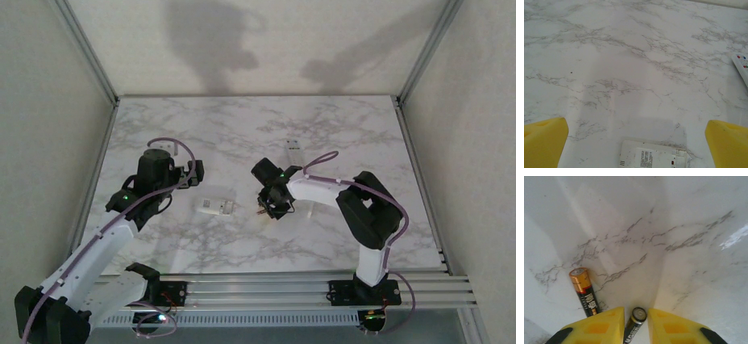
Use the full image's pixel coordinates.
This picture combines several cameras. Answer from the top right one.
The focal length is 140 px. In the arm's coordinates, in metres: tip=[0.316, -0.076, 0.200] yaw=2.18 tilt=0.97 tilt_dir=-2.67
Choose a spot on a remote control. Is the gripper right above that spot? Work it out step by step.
Remote control: at (742, 66)
Spot straight below the gripper: (618, 139)
Error right in the image ≈ 0.321 m
Error up in the image ≈ 0.189 m
Image right, in the arm's axes = (cos(yaw), sin(yaw)) = (cos(2.18), sin(2.18)) = (-0.572, 0.820)
Image up, in the arm's axes = (-sin(yaw), cos(yaw)) = (-0.820, -0.572)
Move = error right × image right + error up × image up = 0.321 × (-0.572, 0.820) + 0.189 × (-0.820, -0.572) = (-0.339, 0.155) m
Target = tip + move = (0.316, -0.076) + (-0.339, 0.155) = (-0.023, 0.079) m
Length of the move = √((-0.339)² + 0.155²) = 0.373 m
Lined up (within 0.02 m)? 0.373 ≥ 0.02, so no
